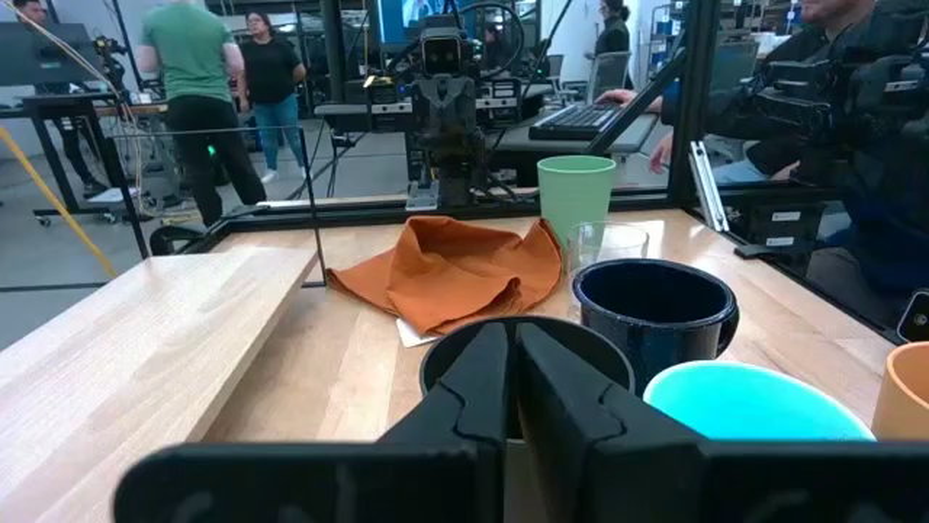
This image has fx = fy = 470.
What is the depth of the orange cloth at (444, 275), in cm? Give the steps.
Real size ≈ 26.0 cm
Endpoints: (330, 275), (559, 275)
Size in the image = 559 - 330 = 229 px
Depth = focal length * real size / size in the image = 470 * 26.0 / 229 = 53.4 cm
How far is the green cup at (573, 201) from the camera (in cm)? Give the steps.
Real size ≈ 7.1 cm
Endpoints: (542, 204), (608, 198)
Size in the image = sqrt((608 - 542)^2 + (204 - 198)^2) = 66 px
Depth = focal length * real size / size in the image = 470 * 7.1 / 66 = 50.6 cm
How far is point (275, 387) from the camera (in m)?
0.376
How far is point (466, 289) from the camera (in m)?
0.493
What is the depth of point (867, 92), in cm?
65.9
